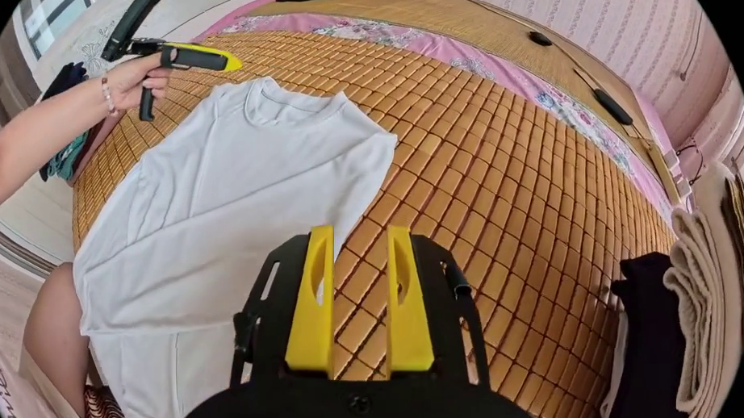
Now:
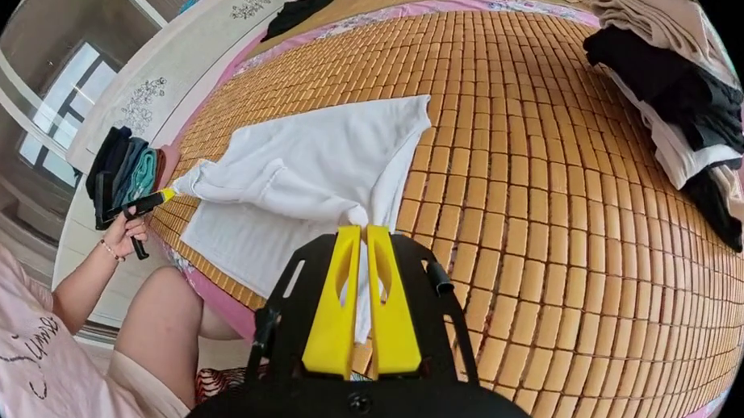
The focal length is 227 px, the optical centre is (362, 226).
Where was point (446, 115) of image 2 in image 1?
[359, 321]
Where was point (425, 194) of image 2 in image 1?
hidden
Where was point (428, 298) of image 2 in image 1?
on the gripper
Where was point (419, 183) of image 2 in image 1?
hidden
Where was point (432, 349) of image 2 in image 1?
on the gripper
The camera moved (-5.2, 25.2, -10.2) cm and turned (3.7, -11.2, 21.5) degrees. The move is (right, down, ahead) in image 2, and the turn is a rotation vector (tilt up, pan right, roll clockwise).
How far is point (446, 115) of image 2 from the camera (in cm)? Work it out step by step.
In image 1: (359, 321)
Lens distortion: too large to triangulate
Estimated depth ≈ 29.6 cm
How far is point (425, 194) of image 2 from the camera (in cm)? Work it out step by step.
In image 1: hidden, so can't triangulate
Estimated depth ≈ 26.1 cm
